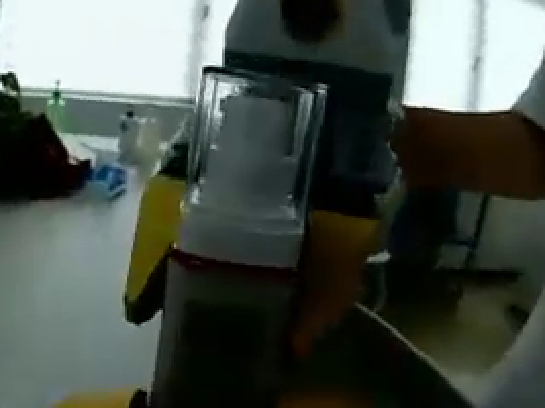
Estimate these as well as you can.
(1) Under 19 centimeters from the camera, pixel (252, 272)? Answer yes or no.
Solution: Yes
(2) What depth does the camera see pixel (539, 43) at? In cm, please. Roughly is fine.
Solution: Around 259 centimeters.
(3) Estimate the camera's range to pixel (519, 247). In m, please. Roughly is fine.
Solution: Roughly 2.84 meters.
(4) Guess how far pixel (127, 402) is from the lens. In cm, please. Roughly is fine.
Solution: It's 10 centimeters away.
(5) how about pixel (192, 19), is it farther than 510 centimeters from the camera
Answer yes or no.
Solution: No
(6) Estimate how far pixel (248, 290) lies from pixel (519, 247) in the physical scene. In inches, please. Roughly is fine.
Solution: Just about 131 inches.
